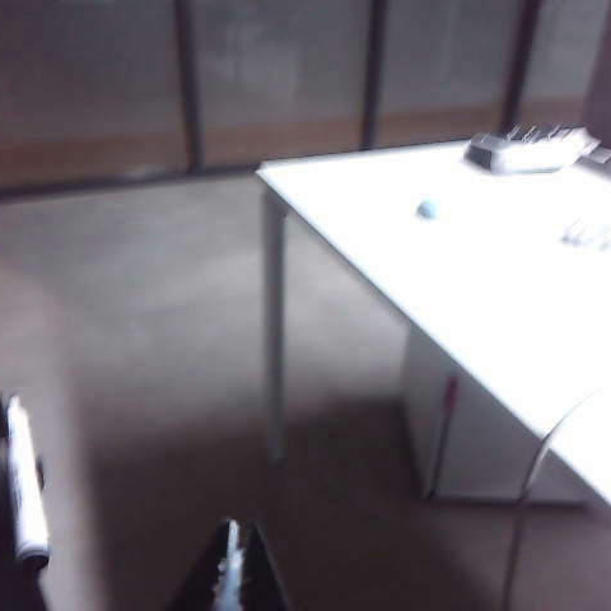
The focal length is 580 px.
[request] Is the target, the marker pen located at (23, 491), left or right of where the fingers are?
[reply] Pretty sure it's left.
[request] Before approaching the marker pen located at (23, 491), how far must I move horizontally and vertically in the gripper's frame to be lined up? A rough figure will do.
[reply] It's 14 cm to the left and 17 cm down.
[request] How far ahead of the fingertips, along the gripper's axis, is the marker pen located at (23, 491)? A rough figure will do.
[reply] It's 15 cm.
